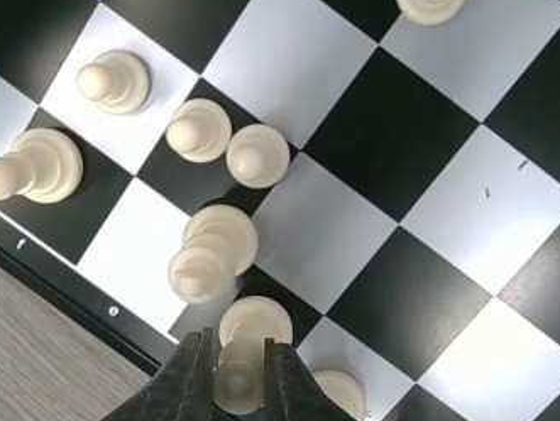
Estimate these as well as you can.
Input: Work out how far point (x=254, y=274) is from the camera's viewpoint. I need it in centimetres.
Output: Seen from the camera, point (x=254, y=274) lies at a depth of 17.7 centimetres.
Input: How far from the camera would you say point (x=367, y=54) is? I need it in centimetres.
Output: Point (x=367, y=54) is at a depth of 16.5 centimetres.
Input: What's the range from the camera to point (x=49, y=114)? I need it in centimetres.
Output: Point (x=49, y=114) appears at a camera distance of 17.5 centimetres.
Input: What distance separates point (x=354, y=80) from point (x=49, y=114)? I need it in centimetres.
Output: Point (x=354, y=80) and point (x=49, y=114) sit about 7.9 centimetres from each other.
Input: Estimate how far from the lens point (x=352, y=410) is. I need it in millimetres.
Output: Measured from the camera, point (x=352, y=410) is 174 millimetres away.
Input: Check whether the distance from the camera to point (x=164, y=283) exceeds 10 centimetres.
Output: yep
